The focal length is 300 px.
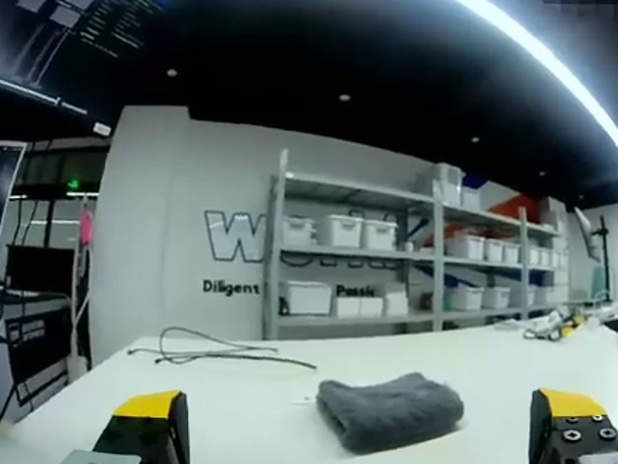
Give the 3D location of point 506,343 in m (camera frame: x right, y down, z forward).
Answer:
(0.721, 0.405, 0.864)

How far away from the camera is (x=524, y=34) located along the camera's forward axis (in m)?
1.270

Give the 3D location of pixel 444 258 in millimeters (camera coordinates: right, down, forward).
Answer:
(1307, 237, 2665)

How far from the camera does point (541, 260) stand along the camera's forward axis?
10.777 feet

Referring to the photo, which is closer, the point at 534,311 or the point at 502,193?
the point at 534,311

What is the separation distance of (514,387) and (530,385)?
0.038m

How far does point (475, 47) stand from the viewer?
189.2 centimetres

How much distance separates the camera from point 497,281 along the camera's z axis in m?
3.453

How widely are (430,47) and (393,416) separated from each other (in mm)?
2654

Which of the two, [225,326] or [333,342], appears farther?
[225,326]

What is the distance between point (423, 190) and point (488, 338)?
7.686 feet

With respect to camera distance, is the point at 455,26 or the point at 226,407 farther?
the point at 455,26

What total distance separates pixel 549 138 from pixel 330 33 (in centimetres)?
301.4

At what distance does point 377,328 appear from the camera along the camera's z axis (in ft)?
9.457

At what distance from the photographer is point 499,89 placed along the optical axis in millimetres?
2295

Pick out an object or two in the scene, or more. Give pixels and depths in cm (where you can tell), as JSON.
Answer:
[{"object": "cable", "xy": [218, 355]}, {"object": "grey towel", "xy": [389, 411], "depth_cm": 32.6}]

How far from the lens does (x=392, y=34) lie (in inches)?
77.96

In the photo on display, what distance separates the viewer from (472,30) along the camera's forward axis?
173.5 cm
